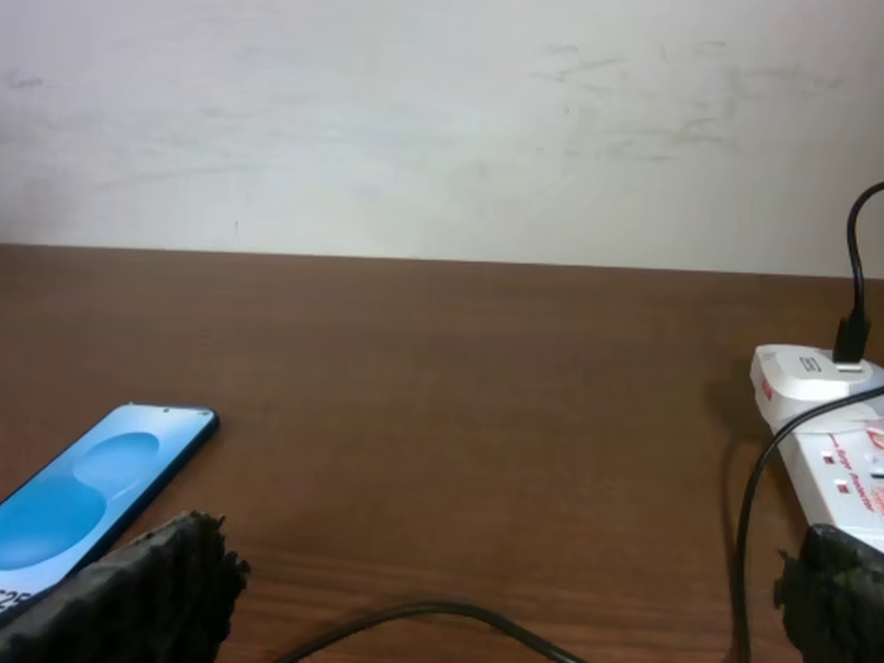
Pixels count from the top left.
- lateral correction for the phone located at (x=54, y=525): left
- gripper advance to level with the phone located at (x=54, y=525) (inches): 6.4
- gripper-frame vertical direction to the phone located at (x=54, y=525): down
